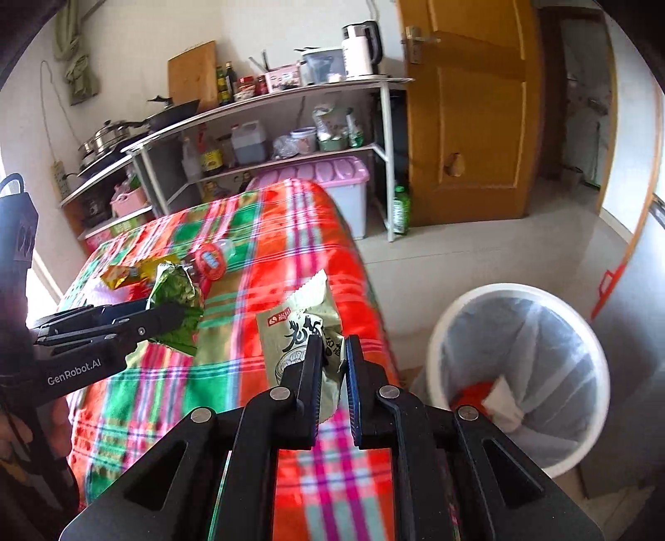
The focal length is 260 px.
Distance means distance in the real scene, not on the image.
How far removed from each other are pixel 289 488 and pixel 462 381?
0.987ft

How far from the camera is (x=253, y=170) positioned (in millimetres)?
1215

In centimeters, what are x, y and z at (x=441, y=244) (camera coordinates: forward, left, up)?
(112.5, -52.4, 16.7)

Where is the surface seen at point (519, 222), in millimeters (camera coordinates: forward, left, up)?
(1203, -1135, 345)

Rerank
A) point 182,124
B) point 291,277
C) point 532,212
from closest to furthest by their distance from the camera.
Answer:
1. point 291,277
2. point 182,124
3. point 532,212

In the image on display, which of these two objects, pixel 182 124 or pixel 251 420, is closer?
pixel 251 420

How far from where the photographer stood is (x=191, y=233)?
15.49 inches

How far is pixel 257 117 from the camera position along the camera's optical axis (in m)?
1.102

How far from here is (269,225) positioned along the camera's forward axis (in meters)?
0.361

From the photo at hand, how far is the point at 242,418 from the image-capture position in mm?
63

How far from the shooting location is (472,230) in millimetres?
1180

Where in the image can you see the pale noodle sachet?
(303,328)

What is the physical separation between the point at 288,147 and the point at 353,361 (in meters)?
1.223

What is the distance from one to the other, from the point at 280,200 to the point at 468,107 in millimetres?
1029

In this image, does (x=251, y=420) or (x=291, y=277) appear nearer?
(x=251, y=420)

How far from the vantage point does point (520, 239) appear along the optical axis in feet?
3.585

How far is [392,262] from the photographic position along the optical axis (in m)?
1.079

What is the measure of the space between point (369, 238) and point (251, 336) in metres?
1.065
